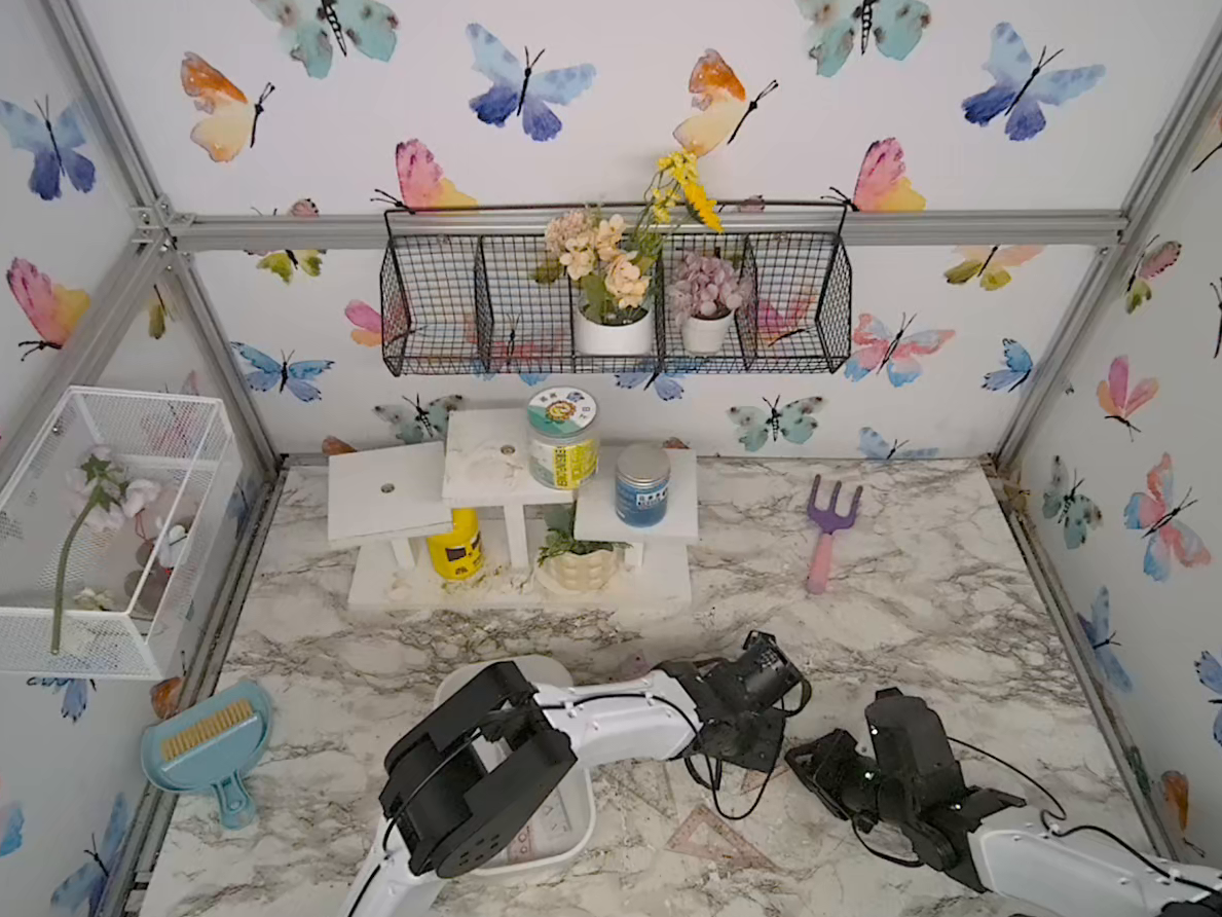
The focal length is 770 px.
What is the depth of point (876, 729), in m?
0.72
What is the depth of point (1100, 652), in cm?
105.7
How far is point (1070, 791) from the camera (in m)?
0.90
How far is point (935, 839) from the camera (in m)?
0.66
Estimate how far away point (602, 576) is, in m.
1.04
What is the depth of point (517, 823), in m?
0.54
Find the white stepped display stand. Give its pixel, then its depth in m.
(458, 517), 0.979 m
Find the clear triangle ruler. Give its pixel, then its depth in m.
(652, 779), 0.908 m
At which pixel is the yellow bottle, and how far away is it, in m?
(457, 553), 1.025 m
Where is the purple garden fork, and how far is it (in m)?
(830, 519), 1.164 m
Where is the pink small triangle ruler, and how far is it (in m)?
(745, 852), 0.856 m
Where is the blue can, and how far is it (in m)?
(642, 470), 0.898 m
